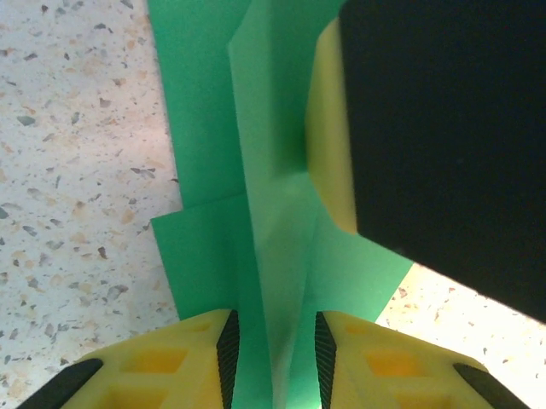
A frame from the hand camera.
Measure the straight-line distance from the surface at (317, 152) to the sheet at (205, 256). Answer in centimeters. 4.6 centimeters
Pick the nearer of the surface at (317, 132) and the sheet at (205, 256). The surface at (317, 132)
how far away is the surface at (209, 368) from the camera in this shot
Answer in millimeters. 62 millimeters
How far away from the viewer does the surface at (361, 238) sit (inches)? 4.2 inches
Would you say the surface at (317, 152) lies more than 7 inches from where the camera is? No
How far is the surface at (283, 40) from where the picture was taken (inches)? 4.0 inches
